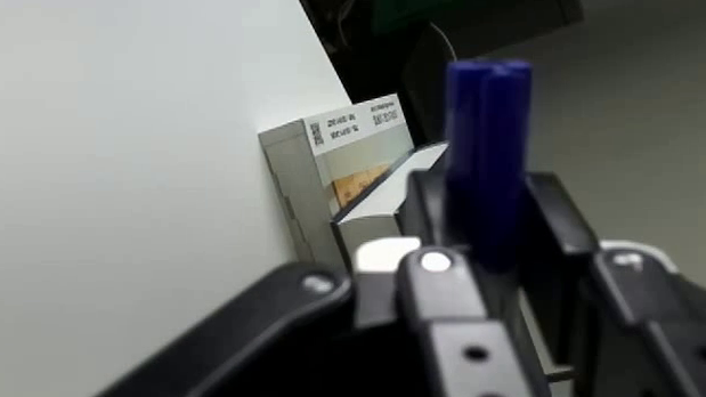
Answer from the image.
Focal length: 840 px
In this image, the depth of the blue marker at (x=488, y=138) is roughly 15.0 centimeters.
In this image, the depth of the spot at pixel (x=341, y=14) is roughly 261.4 centimeters.
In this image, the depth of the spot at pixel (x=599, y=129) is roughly 261.1 centimeters.
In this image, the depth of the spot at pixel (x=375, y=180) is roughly 61.7 centimeters.
